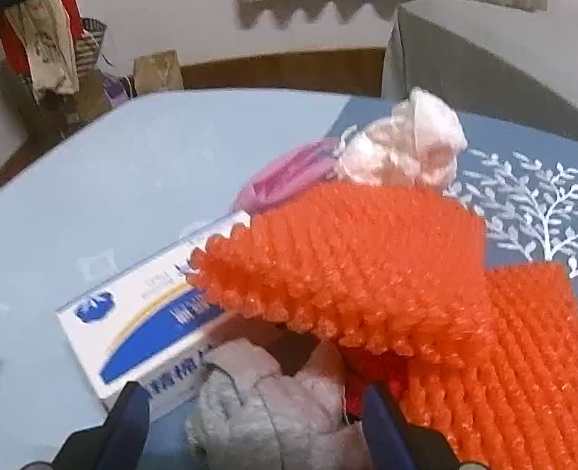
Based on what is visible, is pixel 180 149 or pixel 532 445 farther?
pixel 180 149

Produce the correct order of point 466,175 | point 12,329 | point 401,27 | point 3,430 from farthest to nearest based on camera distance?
point 401,27 → point 466,175 → point 12,329 → point 3,430

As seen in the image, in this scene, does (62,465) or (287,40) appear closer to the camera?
(62,465)

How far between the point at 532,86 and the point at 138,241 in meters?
0.825

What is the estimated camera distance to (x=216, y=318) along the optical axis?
6.40 inches

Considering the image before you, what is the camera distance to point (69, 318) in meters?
0.166

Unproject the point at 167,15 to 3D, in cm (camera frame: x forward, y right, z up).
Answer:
(180.7, -54.5, 104.9)

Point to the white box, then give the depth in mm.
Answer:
(148, 315), 165 mm

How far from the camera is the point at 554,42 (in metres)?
0.910

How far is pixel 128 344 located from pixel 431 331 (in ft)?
0.360

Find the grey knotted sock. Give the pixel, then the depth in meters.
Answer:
(268, 429), 0.114 meters

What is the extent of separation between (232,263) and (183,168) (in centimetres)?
21.9

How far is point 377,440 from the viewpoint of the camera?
9.2cm

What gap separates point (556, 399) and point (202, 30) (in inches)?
82.91

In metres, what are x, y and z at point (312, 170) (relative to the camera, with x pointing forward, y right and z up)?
(0.256, 0.014, 0.038)

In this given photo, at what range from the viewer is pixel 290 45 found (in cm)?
196.4

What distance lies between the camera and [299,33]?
1927 mm

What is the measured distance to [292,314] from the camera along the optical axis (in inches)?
4.77

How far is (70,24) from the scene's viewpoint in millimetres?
1173
